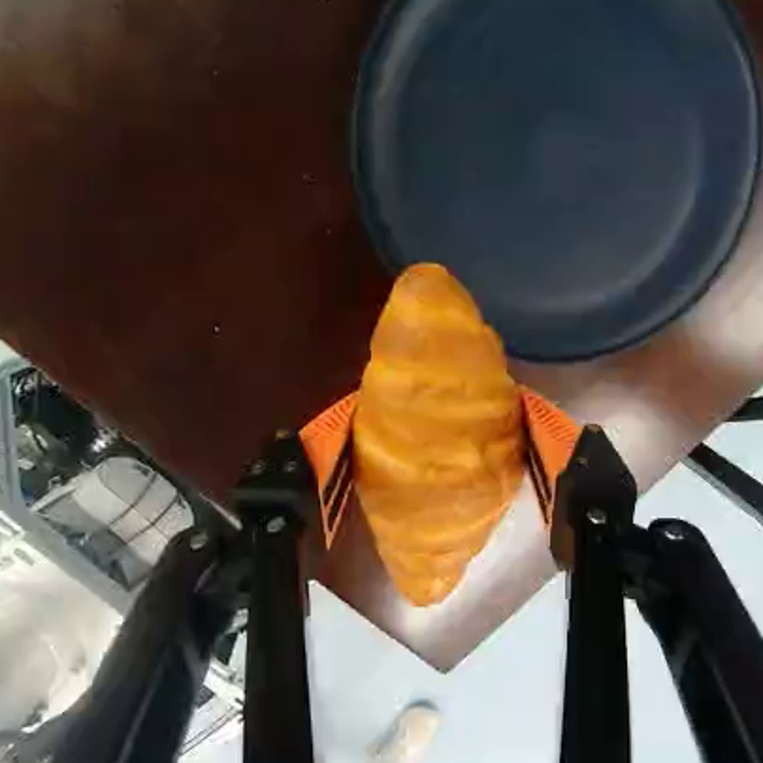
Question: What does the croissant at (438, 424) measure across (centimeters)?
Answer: Roughly 6.1 cm.

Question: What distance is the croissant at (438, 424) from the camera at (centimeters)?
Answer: Roughly 15.2 cm.

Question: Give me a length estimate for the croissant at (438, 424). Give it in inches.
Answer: Roughly 5.1 in.

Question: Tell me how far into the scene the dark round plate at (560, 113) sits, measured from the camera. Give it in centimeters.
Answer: Roughly 28.0 cm.

